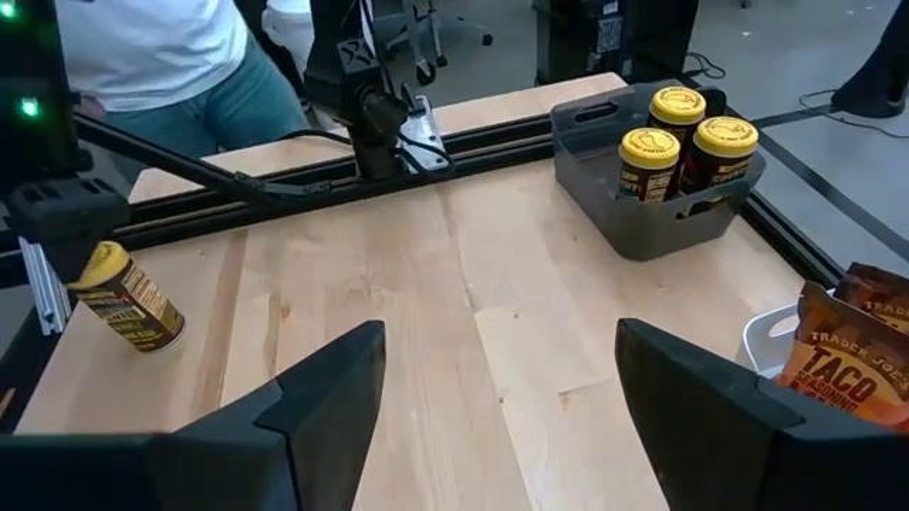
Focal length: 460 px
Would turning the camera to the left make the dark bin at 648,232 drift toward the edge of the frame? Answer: yes
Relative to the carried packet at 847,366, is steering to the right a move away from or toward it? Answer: toward
